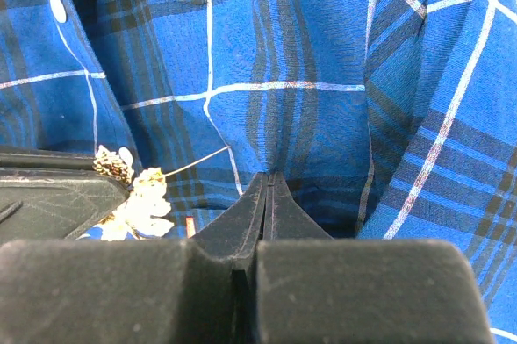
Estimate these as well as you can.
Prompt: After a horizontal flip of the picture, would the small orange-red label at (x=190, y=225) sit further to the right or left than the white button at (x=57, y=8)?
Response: left

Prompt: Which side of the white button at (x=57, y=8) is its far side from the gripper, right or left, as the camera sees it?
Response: left

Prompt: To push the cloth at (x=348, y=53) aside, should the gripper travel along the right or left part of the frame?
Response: right

